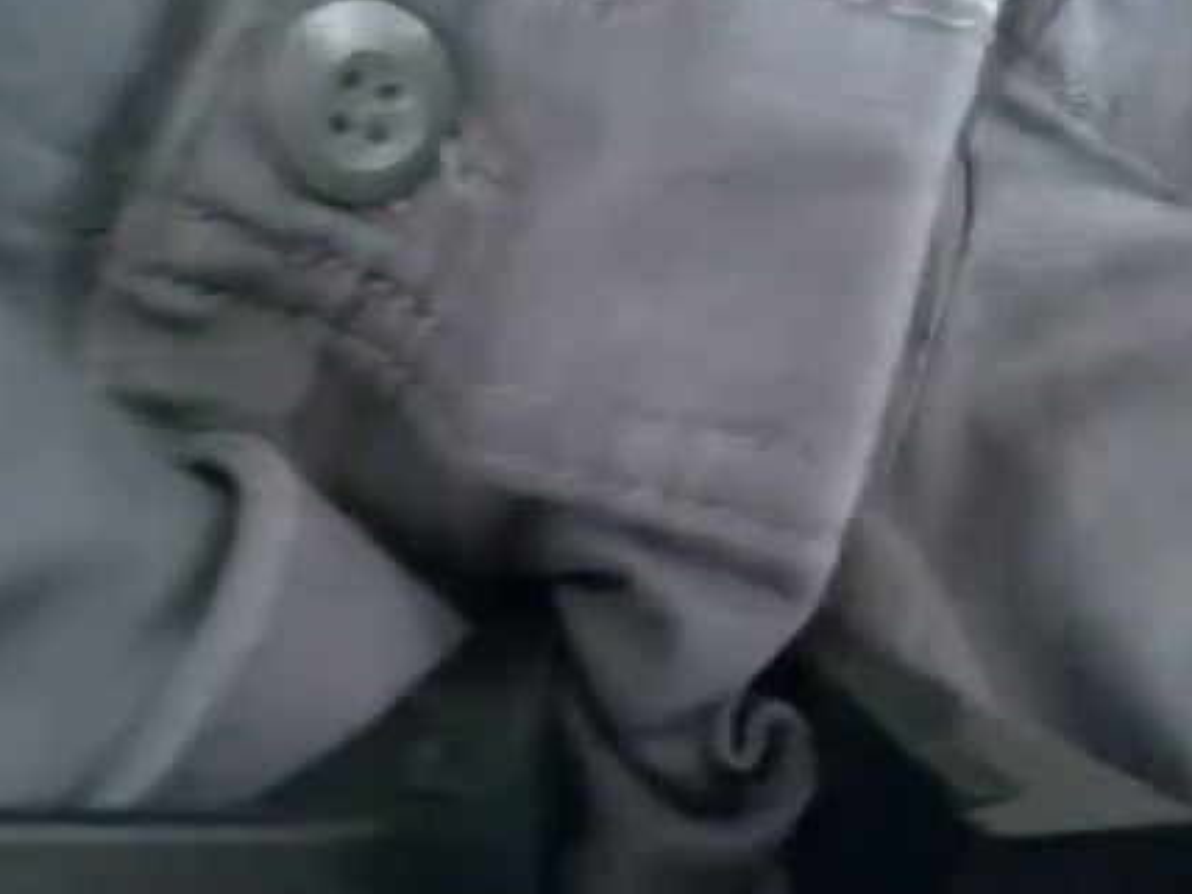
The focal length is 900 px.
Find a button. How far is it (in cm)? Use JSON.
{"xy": [360, 79], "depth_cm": 9.6}
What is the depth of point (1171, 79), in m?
0.125
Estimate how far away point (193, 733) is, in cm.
7.4
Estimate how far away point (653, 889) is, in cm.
8.8
